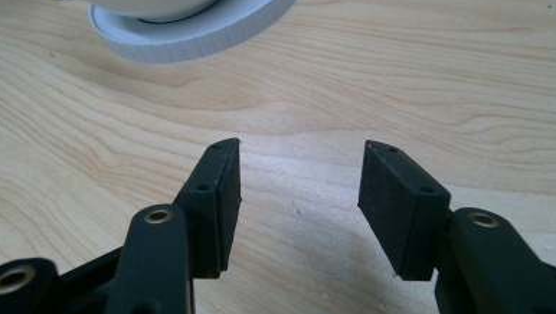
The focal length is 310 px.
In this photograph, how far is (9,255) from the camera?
148 millimetres

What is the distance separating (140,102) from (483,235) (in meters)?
0.19

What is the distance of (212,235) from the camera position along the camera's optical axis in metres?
0.08

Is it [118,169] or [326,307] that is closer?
[326,307]

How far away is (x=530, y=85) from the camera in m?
0.15

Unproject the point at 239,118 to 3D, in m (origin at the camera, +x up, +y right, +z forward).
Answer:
(0.021, -0.021, 0.169)

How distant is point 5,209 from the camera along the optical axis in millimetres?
163

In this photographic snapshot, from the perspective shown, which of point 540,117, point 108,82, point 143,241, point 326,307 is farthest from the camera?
point 108,82

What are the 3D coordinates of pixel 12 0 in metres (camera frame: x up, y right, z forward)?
(0.157, -0.266, 0.309)

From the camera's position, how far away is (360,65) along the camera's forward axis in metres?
0.18

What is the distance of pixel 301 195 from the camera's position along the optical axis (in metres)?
0.14

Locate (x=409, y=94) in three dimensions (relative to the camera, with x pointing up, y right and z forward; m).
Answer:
(0.032, 0.067, 0.159)

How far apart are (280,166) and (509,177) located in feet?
0.31

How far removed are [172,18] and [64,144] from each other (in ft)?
0.34

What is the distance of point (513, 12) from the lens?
7.04 inches

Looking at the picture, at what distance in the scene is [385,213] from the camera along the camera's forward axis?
8.8 cm

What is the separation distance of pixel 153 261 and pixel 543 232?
13.3 centimetres

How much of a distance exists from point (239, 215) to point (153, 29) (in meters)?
0.15

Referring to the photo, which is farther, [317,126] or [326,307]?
[317,126]

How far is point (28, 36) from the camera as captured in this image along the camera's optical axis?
0.26 m

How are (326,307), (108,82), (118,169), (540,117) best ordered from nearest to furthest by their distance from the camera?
(326,307) → (540,117) → (118,169) → (108,82)

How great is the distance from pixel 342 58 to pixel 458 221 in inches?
5.28

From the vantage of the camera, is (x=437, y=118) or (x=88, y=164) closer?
(x=437, y=118)
